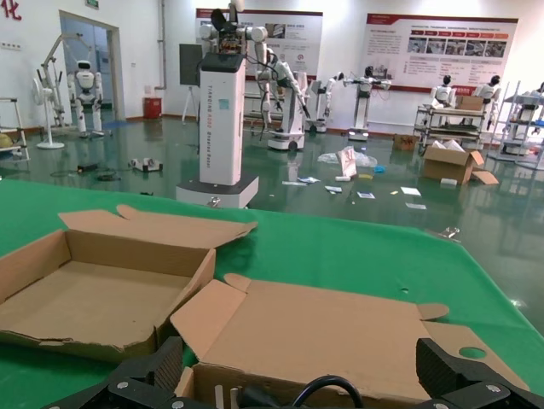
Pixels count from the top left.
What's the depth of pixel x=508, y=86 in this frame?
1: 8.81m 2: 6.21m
2
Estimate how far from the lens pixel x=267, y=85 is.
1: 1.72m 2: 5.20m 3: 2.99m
3
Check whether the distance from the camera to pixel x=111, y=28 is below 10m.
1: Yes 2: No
1
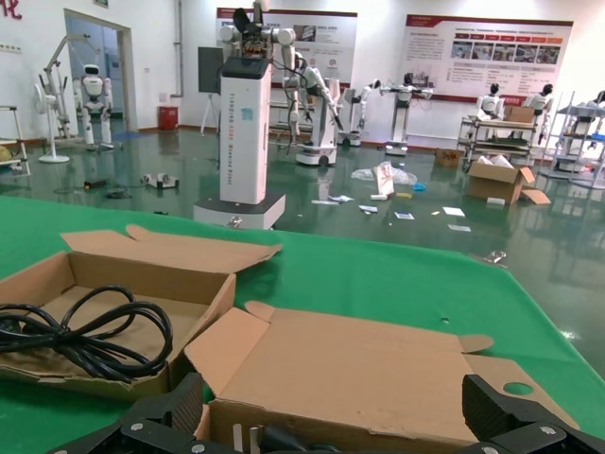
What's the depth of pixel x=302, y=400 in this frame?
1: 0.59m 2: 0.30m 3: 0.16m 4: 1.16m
2
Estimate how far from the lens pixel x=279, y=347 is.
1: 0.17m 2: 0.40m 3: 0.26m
2
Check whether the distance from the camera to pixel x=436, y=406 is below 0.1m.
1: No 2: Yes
1
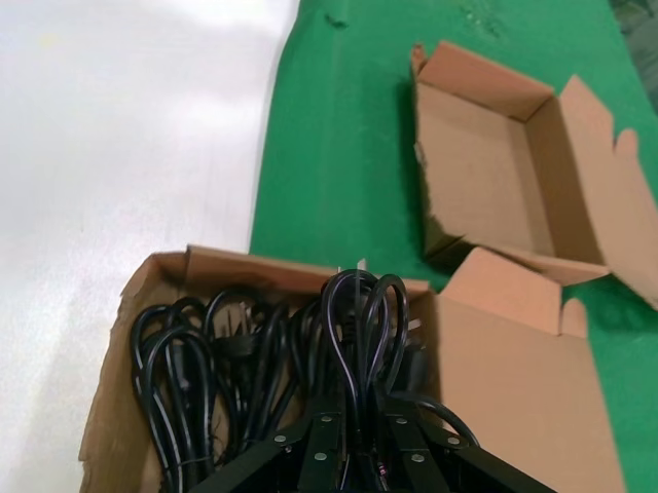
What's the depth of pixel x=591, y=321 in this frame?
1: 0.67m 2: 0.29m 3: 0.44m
3
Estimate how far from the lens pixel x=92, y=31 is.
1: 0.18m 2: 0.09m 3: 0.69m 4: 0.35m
4
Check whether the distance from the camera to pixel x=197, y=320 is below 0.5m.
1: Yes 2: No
1
